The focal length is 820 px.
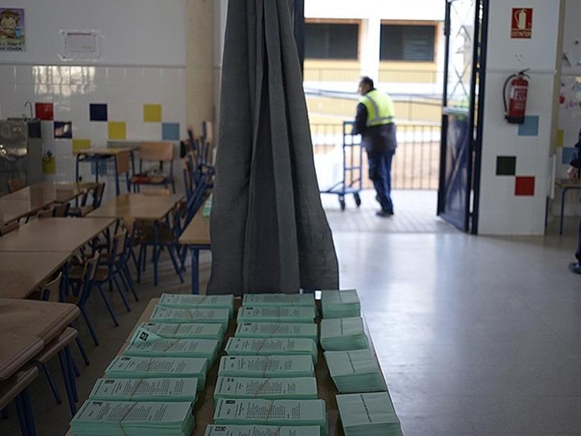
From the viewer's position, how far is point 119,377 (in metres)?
2.43

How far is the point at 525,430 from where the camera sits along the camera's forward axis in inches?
155

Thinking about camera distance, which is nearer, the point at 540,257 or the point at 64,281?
the point at 64,281

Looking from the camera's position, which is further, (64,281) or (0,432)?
(64,281)

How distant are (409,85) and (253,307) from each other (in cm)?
2116

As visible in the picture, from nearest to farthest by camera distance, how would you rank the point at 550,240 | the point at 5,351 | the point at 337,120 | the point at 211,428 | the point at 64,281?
the point at 211,428
the point at 5,351
the point at 64,281
the point at 550,240
the point at 337,120

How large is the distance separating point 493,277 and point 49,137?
5.40m

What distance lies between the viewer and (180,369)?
2472mm

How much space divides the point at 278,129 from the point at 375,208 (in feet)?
23.8

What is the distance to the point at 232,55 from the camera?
126 inches

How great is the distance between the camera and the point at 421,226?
363 inches

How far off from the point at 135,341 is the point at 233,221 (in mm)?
762

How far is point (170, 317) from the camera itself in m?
2.96

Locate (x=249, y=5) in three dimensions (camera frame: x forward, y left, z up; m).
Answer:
(3.18, 0.16, 0.82)

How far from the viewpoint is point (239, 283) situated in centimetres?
335

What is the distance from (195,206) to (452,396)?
11.2 feet

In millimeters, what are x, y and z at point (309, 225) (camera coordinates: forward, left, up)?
(3315, -80, -31)

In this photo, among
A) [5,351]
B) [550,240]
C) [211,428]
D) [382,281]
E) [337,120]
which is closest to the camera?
[211,428]

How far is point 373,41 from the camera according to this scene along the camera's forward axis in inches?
708

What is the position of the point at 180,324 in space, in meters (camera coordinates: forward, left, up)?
(2.89, 0.38, -0.37)

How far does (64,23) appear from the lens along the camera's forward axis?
30.4 feet

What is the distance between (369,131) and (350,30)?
48.6 feet

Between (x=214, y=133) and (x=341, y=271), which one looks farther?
(x=214, y=133)
